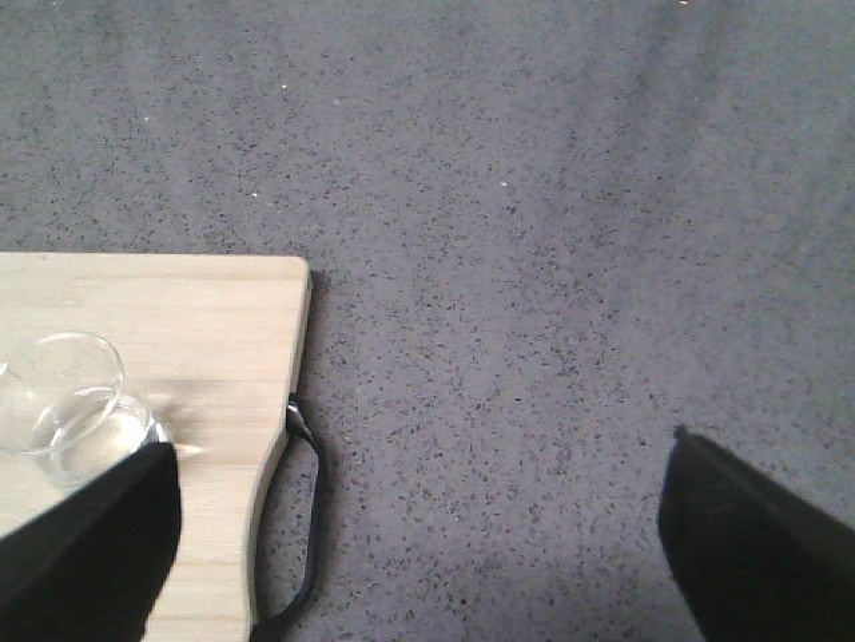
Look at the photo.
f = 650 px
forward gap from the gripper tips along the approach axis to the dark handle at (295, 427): 16 cm.
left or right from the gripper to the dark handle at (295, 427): Left.
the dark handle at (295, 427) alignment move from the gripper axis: Left: 6 cm, down: 8 cm.
